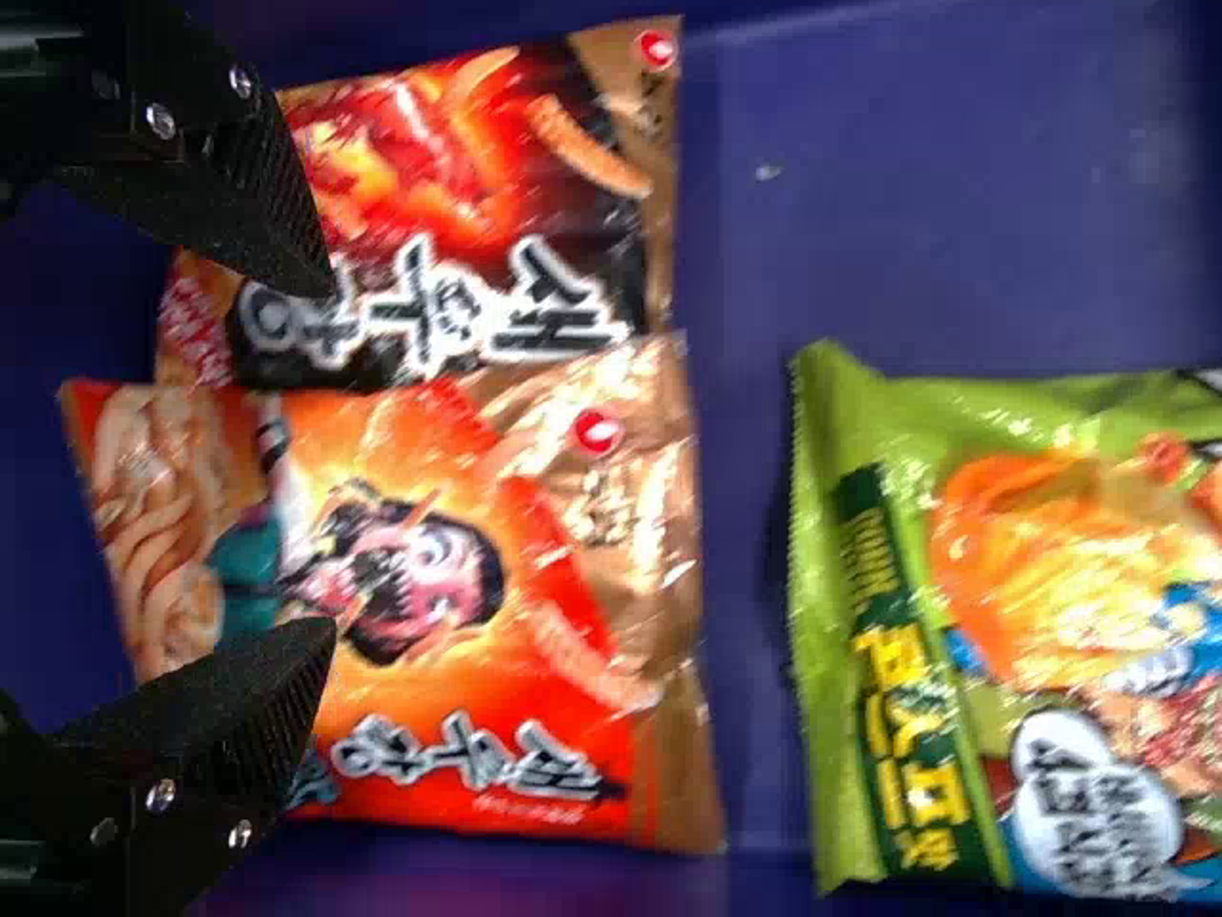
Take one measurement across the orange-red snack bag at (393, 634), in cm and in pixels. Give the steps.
Physical size ≈ 14.8 cm
Endpoints: (376, 395), (408, 822)
Apparent size = √((408 - 376)² + (822 - 395)²) = 428 px
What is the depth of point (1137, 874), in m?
0.18
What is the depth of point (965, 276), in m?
0.26
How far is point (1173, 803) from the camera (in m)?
0.18
